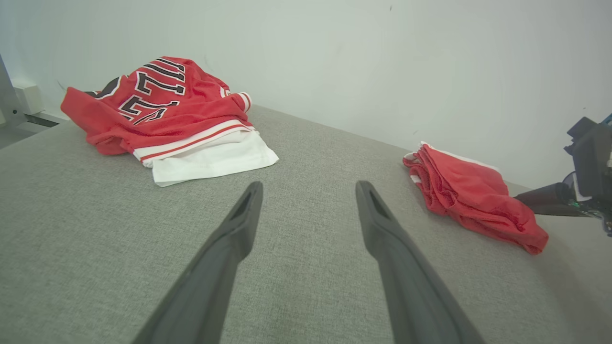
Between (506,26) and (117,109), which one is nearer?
(117,109)

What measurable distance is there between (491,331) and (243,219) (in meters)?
0.25

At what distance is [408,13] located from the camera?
0.49m

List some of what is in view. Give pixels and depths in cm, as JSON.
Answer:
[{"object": "garment", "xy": [473, 196], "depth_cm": 26.7}]

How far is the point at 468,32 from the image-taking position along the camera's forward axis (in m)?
0.50

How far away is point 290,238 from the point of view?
0.709 ft

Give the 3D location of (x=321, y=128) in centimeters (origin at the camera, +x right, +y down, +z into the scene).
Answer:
(3.1, -10.4, 45.1)

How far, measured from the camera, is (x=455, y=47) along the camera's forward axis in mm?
516

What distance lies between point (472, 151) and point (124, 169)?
779 mm

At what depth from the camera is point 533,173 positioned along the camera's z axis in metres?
0.65

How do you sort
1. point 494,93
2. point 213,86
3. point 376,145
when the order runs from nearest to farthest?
1. point 213,86
2. point 376,145
3. point 494,93

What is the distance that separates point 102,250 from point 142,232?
2.9 cm

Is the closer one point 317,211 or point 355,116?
point 317,211

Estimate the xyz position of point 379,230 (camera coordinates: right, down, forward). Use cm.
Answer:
(2.5, 1.7, 7.9)

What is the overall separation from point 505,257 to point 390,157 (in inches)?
8.42

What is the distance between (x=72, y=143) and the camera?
252 mm

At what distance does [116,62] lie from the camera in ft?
2.00

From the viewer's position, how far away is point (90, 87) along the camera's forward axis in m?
0.66
